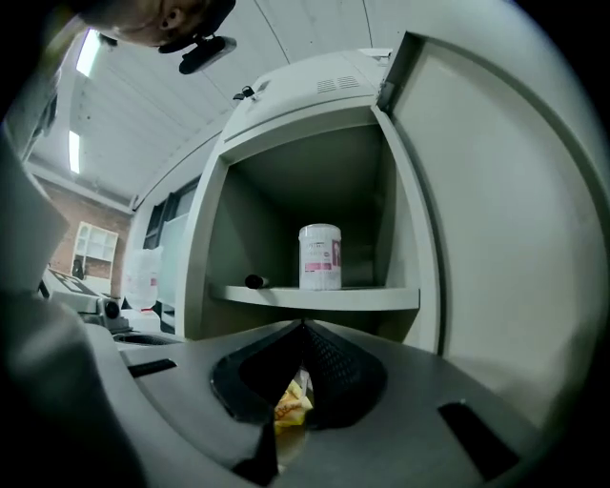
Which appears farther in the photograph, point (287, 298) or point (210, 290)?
point (210, 290)

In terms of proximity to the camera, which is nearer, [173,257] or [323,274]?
[323,274]

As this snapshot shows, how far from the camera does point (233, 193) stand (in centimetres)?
27.4

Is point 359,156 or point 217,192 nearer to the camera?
point 217,192

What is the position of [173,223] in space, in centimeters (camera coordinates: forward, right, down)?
(181.0, -208.1, -37.8)

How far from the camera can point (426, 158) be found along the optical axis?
9.0cm

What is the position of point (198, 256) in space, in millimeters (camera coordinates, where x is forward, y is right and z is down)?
(170, -144, 13)

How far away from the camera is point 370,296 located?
0.447 feet

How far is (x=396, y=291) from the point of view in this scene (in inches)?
5.08

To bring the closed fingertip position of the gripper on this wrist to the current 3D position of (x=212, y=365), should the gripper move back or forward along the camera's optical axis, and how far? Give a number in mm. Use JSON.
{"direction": "back", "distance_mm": 65}

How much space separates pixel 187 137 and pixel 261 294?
96.96 inches

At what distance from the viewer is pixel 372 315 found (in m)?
0.424

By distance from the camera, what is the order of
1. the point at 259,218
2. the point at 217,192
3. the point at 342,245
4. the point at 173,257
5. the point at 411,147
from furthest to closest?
the point at 173,257 → the point at 342,245 → the point at 259,218 → the point at 217,192 → the point at 411,147

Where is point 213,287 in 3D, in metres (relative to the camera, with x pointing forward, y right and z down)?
(0.208, -0.148, 0.065)

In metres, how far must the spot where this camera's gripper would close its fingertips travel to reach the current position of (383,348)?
0.066

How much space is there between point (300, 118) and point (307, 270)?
197 millimetres

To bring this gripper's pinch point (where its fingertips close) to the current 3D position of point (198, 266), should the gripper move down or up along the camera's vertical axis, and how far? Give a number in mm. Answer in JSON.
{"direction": "up", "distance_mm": 27}

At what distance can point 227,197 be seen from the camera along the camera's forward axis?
0.257 m

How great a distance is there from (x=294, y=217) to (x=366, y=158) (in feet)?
1.042

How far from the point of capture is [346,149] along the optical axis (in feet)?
0.723

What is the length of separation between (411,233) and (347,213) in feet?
1.119

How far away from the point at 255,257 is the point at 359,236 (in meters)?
0.355

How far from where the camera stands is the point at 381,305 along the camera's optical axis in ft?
0.428

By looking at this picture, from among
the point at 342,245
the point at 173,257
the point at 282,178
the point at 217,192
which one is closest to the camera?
the point at 217,192

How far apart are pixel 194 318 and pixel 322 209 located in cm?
41.4

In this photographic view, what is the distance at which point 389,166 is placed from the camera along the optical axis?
0.609 feet

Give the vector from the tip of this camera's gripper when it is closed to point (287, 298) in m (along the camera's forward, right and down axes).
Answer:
(0.057, -0.014, 0.008)
